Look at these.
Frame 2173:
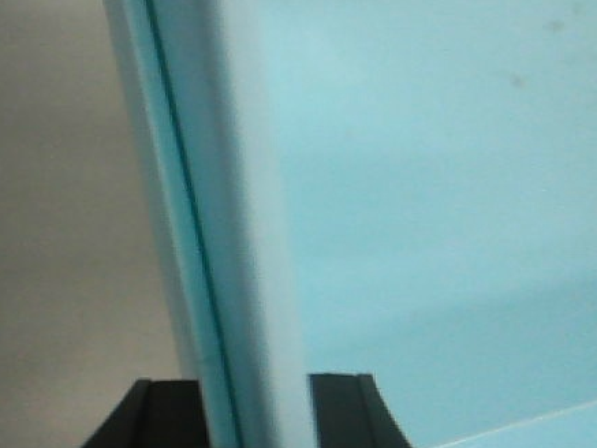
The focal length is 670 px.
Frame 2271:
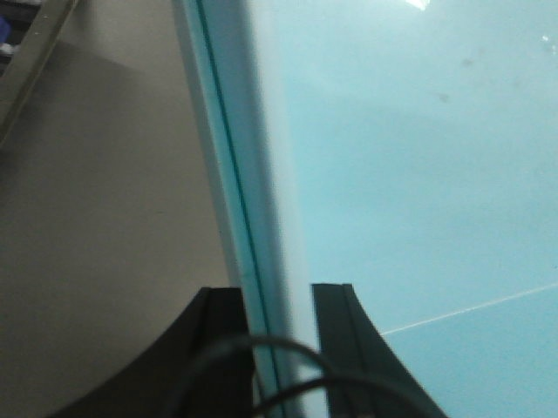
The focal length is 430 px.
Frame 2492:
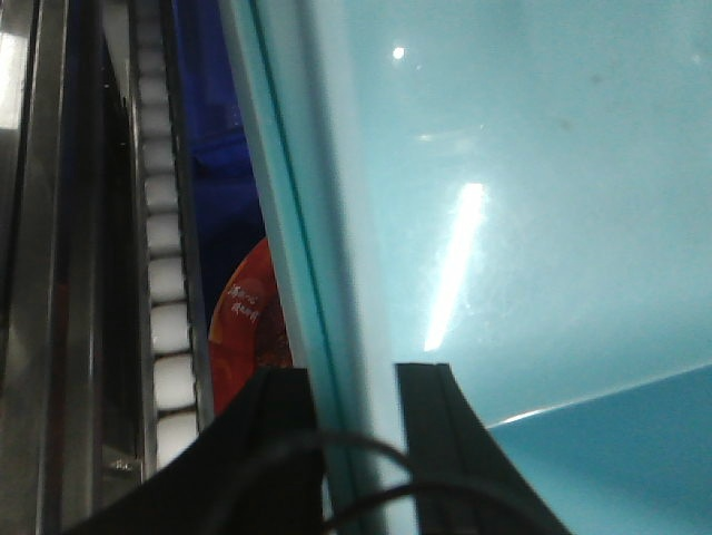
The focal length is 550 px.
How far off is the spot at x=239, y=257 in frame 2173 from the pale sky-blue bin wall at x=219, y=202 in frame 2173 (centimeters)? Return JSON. {"value_cm": 0.6}
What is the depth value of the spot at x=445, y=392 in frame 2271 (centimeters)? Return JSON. {"value_cm": 19.8}
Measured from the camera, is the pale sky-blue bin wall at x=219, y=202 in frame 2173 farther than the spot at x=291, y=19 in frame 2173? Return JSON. {"value": false}
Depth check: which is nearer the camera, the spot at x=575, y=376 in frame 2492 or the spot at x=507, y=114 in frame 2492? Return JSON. {"value": "spot at x=507, y=114 in frame 2492"}
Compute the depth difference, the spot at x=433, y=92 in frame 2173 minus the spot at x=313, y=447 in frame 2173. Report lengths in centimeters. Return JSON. {"value_cm": 10.5}
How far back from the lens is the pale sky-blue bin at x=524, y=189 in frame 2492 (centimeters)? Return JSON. {"value_cm": 18.8}
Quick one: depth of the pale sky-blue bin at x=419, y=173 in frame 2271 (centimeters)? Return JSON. {"value_cm": 18.4}
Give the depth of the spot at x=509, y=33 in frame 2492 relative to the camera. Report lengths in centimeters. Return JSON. {"value_cm": 18.3}
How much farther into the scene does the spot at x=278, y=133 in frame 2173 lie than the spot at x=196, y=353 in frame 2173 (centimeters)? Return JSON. {"value_cm": 11.4}
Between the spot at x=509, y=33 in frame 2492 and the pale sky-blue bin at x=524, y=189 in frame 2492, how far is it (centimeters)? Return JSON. {"value_cm": 5.2}
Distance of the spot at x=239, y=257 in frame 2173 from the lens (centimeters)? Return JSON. {"value_cm": 7.2}
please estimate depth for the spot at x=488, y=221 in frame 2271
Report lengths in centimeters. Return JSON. {"value_cm": 20.3}
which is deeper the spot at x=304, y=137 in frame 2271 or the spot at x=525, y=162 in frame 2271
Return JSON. {"value": "spot at x=525, y=162 in frame 2271"}
